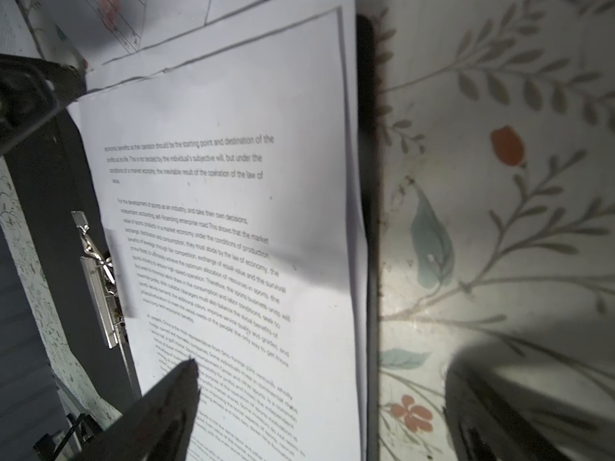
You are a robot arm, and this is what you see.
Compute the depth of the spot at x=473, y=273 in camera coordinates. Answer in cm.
Approximately 8.0 cm
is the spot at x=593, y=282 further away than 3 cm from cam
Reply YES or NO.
YES
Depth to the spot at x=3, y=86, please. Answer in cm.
Approximately 10.4 cm
